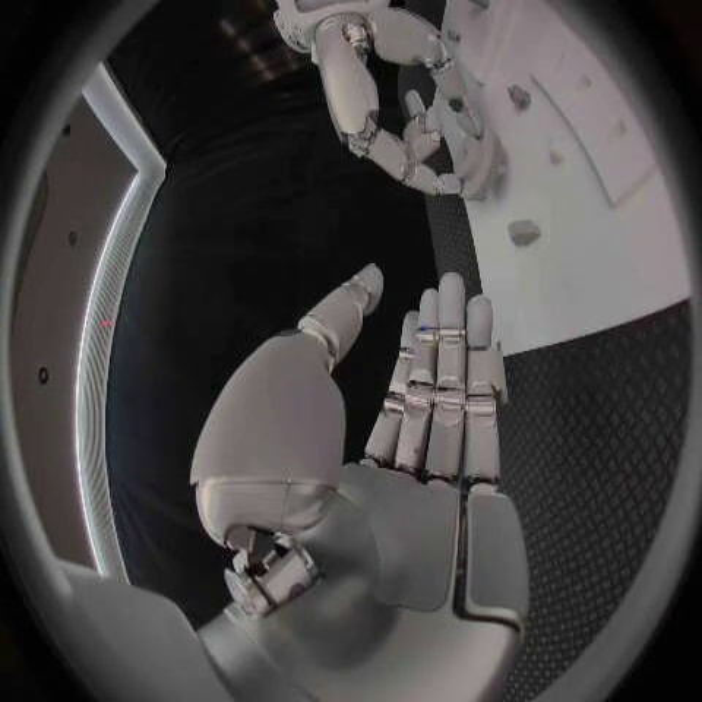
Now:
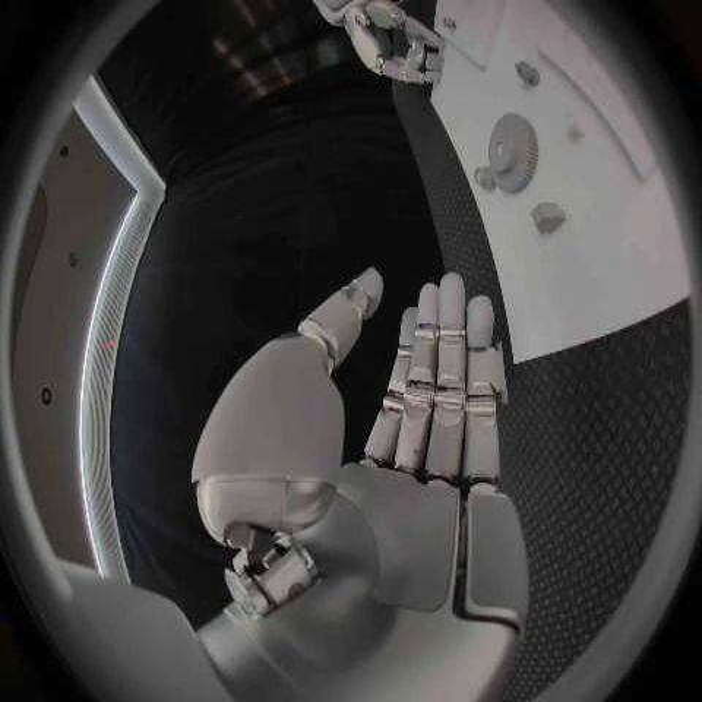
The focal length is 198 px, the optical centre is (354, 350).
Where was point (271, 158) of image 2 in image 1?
[274, 145]
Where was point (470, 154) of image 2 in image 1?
[462, 164]
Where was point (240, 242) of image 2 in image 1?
[241, 226]
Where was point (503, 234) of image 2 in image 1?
[487, 241]
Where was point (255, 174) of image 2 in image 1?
[257, 160]
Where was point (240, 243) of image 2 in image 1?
[241, 228]
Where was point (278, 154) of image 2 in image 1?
[281, 141]
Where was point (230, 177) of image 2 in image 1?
[232, 161]
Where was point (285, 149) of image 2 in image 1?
[289, 137]
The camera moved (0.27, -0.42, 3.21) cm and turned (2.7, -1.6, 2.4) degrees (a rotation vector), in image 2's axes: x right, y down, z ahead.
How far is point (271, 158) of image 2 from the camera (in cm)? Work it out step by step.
Match in image 1: (274, 145)
Lens distortion: too large to triangulate
Estimated depth ≈ 93.1 cm
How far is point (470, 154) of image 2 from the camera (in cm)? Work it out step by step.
Match in image 1: (462, 164)
Lens distortion: too large to triangulate
Estimated depth ≈ 18.2 cm
